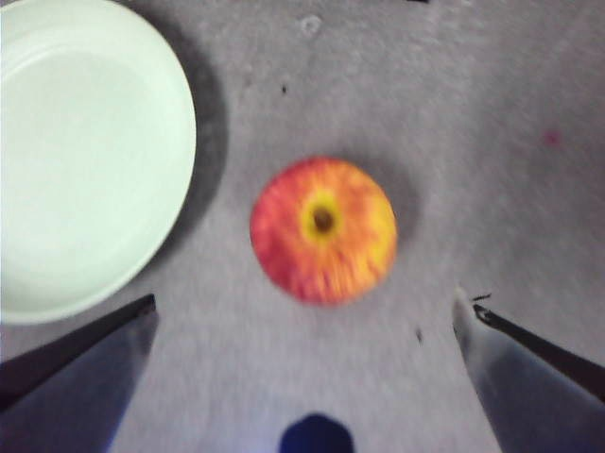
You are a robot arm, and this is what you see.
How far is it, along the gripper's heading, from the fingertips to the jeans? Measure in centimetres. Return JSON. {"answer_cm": null}
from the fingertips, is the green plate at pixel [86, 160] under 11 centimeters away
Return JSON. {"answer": false}
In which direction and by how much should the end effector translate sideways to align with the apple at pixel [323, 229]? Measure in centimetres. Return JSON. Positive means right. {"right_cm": 0.7}
